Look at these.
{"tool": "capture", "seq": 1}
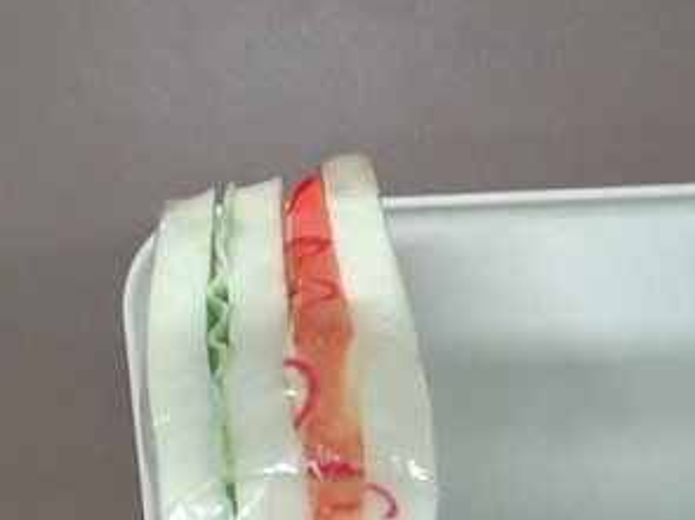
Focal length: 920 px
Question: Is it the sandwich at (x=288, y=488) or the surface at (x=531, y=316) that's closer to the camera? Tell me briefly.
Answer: The closer one is the sandwich at (x=288, y=488).

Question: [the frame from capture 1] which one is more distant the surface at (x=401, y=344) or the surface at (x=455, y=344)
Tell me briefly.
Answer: The more distant is the surface at (x=455, y=344).

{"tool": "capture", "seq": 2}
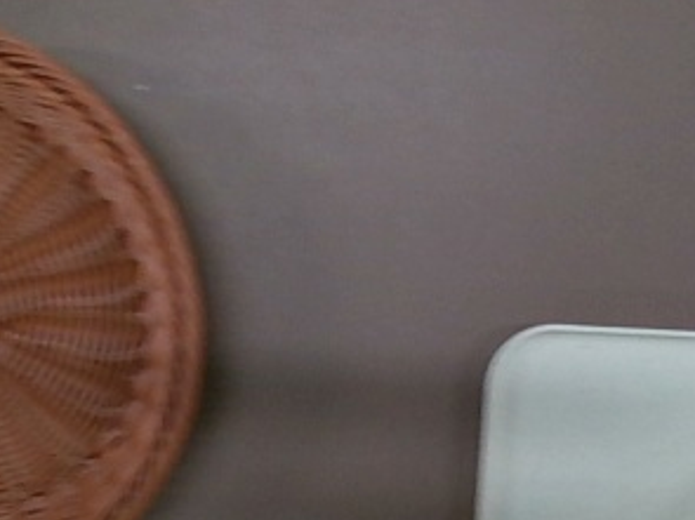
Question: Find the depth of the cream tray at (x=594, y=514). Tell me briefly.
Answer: That's 48.6 centimetres.

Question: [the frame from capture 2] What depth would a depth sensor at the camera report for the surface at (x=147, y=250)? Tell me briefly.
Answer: It's roughly 43.3 centimetres from the lens.

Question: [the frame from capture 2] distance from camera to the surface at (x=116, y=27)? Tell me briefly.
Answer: The camera is 47.9 centimetres from the surface at (x=116, y=27).

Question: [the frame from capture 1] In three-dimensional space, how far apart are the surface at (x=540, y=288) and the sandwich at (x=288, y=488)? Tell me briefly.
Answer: I get 17.3 centimetres.

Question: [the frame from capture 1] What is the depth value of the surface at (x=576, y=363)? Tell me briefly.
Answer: I'd say 29.4 centimetres.

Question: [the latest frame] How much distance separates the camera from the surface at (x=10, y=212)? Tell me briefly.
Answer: Maybe 47.3 centimetres.

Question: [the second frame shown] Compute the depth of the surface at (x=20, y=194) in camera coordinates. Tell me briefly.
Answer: Looks like 47.2 centimetres.

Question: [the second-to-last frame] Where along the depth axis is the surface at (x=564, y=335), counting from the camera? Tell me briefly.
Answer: The surface at (x=564, y=335) sits about 29.4 centimetres away.

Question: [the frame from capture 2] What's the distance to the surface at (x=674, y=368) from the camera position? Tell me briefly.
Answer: Roughly 48.0 centimetres from the viewpoint.

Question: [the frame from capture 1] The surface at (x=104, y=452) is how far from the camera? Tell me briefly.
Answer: It's 31.5 centimetres away.

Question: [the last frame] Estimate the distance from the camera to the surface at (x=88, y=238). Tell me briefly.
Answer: It's about 47.2 centimetres away.

